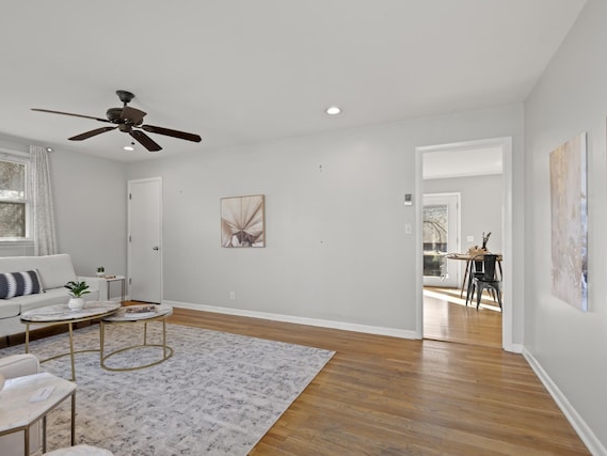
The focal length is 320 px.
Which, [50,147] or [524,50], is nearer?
[524,50]

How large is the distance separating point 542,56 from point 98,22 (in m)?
3.05

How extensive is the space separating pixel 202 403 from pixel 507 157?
11.6 ft

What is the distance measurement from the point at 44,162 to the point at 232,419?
4505mm

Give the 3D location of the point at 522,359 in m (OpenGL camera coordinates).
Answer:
(2.06, -1.24, -2.97)

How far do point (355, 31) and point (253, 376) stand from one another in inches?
105

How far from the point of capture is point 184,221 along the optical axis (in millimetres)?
5118

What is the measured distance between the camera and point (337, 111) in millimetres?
3368

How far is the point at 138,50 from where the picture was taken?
224 cm

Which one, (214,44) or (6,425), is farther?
(214,44)

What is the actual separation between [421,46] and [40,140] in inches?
194

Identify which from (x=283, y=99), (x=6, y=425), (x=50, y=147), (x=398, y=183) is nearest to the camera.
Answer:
(x=6, y=425)

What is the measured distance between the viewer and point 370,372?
2694mm

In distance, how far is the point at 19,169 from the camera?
14.1 ft

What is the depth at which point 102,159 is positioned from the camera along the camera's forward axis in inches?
207

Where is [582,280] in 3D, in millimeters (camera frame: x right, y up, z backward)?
(1575, -295, -1781)

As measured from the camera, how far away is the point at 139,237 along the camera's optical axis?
5.52 m

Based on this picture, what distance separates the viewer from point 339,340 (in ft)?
11.5

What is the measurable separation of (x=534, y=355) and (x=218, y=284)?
392cm

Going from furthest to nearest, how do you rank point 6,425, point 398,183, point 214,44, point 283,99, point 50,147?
1. point 50,147
2. point 398,183
3. point 283,99
4. point 214,44
5. point 6,425

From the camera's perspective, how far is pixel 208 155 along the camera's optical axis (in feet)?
16.1

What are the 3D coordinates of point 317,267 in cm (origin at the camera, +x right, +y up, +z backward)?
(18, -51, -411)

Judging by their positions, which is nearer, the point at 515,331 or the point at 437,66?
the point at 437,66
